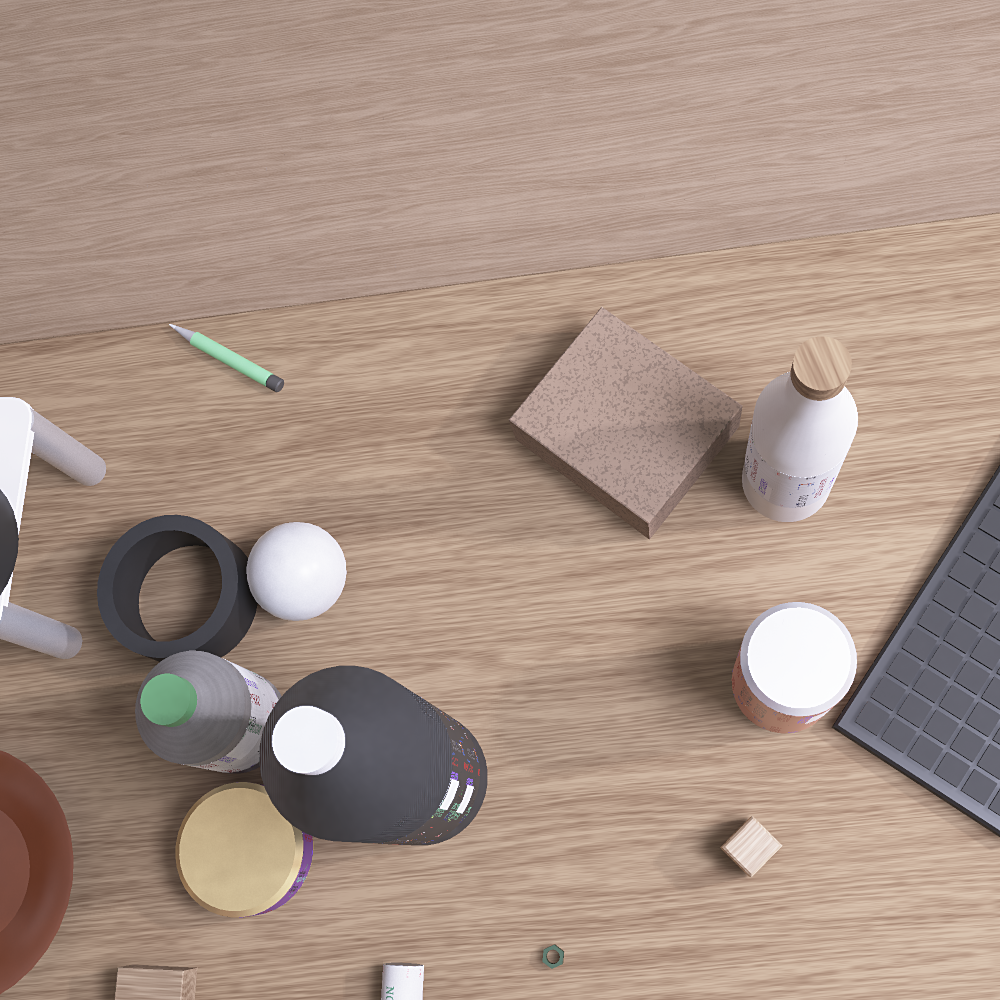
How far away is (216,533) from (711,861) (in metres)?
0.39

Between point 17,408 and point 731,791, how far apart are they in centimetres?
52.4

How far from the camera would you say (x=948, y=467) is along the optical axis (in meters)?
0.94

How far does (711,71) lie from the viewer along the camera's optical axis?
6.717 ft

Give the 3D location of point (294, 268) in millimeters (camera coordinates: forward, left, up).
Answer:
(2047, 303, 342)

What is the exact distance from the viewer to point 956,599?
896 millimetres

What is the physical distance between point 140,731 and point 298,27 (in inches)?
61.70

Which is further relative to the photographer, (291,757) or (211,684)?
(211,684)

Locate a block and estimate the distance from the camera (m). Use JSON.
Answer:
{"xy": [751, 846], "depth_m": 0.855}

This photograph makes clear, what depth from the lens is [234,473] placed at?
39.16 inches

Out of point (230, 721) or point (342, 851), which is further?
point (342, 851)

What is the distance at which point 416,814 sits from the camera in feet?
2.37

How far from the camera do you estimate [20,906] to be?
0.93 metres

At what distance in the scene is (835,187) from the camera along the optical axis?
1.98 meters

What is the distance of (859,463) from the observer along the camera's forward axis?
0.94 metres

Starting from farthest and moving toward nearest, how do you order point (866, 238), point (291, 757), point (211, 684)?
point (866, 238)
point (211, 684)
point (291, 757)

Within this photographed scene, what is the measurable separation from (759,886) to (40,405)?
24.12 inches

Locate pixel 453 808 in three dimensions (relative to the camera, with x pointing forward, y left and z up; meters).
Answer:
(0.814, 0.027, -0.181)
